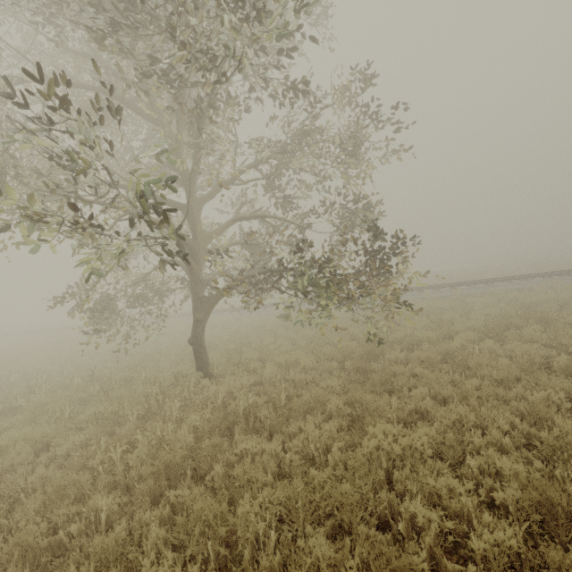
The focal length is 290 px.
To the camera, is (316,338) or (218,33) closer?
(218,33)

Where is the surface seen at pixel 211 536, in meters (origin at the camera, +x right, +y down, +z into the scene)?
(-0.88, 2.95, 3.36)

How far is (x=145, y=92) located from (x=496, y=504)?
30.1 ft

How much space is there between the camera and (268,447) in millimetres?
5090

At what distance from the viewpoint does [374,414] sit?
548 centimetres

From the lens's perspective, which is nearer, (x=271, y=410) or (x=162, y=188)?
(x=162, y=188)

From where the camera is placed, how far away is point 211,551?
3201 millimetres

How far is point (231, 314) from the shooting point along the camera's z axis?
24078mm

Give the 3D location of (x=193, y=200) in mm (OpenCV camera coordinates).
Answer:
(-2913, -2688, 9008)

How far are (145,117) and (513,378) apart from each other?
11851 millimetres

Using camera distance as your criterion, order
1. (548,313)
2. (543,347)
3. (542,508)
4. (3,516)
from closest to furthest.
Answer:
1. (542,508)
2. (3,516)
3. (543,347)
4. (548,313)

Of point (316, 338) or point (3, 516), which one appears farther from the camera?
point (316, 338)

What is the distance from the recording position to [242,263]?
7.41 m

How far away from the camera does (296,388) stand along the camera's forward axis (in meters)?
7.71

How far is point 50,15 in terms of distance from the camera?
668 cm

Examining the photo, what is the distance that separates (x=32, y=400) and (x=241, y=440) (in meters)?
7.39

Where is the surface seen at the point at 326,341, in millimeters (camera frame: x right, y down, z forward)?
(1746, 2399, 12281)

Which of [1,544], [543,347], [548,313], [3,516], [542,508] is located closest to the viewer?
[542,508]

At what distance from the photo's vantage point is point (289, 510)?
3.83 m

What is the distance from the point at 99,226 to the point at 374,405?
5.52 m

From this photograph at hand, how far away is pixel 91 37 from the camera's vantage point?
15.6 feet

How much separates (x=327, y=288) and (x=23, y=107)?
599 centimetres
